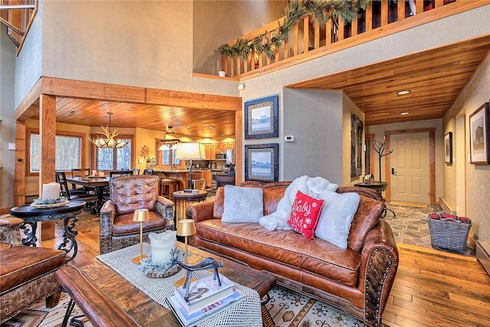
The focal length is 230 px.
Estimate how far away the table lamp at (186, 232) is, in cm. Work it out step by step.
Endpoints: (186, 218), (186, 264)
Real size ≈ 28.0 cm
Size in the image = 264 - 218 = 46 px
Distance from the camera = focal length · real size / size in the image = 230 · 28.0 / 46 = 140.0 cm
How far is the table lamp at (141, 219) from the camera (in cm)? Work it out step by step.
Endpoints: (140, 208), (139, 264)
Real size ≈ 39.6 cm
Size in the image = √((140 - 139)² + (264 - 208)²) = 56 px
Distance from the camera = focal length · real size / size in the image = 230 · 39.6 / 56 = 162.6 cm
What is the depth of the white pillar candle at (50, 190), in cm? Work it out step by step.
Endpoints: (41, 190), (60, 190)
Real size ≈ 20.7 cm
Size in the image = 60 - 41 = 19 px
Distance from the camera = focal length · real size / size in the image = 230 · 20.7 / 19 = 250.6 cm
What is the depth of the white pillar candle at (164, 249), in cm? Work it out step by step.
Endpoints: (163, 232), (163, 264)
Real size ≈ 21.6 cm
Size in the image = 264 - 232 = 32 px
Distance from the camera = focal length · real size / size in the image = 230 · 21.6 / 32 = 155.2 cm
